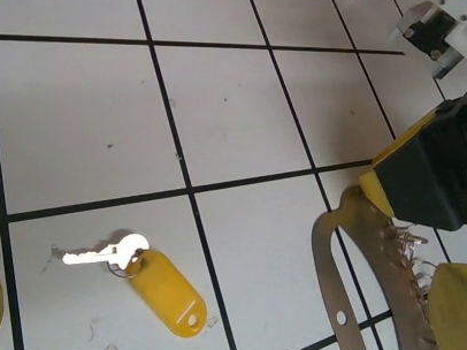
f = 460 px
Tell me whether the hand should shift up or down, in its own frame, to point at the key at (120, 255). Go down.
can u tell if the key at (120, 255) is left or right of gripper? Left.
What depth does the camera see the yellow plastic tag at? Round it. Roughly 22 cm from the viewpoint.
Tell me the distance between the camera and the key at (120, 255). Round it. It's about 22 cm away.
